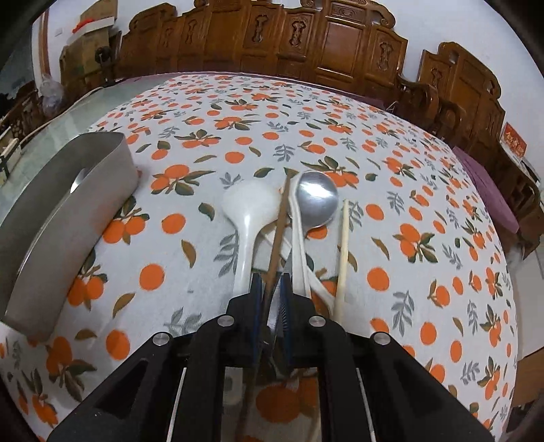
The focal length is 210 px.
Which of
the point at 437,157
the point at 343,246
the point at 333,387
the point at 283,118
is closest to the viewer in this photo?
the point at 333,387

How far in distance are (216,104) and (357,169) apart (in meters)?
0.26

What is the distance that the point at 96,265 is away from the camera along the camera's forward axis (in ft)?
0.41

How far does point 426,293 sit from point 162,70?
1.74m

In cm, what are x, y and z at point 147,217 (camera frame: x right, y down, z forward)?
(-10.8, -1.0, 16.0)

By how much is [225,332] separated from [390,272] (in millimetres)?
143

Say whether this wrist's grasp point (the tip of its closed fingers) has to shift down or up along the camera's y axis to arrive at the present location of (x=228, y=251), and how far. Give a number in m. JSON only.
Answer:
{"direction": "up", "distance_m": 0.021}

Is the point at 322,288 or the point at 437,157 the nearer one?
the point at 322,288

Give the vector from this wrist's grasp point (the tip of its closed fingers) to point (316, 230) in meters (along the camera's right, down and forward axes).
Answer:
(0.036, -0.036, 0.040)

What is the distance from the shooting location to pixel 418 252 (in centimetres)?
16.6

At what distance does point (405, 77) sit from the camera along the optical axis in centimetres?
74.5

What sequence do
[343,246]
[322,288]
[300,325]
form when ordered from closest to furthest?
[300,325] < [322,288] < [343,246]

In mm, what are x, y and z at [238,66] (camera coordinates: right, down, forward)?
(-188, -951, 941)

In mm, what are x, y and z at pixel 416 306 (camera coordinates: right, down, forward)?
(120, 63, 133)

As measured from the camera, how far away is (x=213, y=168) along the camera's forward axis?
20.4 centimetres

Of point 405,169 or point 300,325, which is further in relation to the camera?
point 405,169

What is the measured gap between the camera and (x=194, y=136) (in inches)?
9.59

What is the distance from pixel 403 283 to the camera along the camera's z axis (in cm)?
14.6

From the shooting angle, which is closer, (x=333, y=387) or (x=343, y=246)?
(x=333, y=387)

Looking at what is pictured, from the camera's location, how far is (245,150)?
228 mm

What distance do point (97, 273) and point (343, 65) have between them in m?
1.24

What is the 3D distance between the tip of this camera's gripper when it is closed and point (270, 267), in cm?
1.6

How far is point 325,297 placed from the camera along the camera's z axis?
132 mm

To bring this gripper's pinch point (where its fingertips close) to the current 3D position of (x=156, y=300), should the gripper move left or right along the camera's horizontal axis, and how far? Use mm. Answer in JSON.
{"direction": "left", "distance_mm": 78}

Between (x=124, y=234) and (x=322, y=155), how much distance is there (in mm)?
230

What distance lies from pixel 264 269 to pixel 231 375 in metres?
0.07

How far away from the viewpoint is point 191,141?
0.23 metres
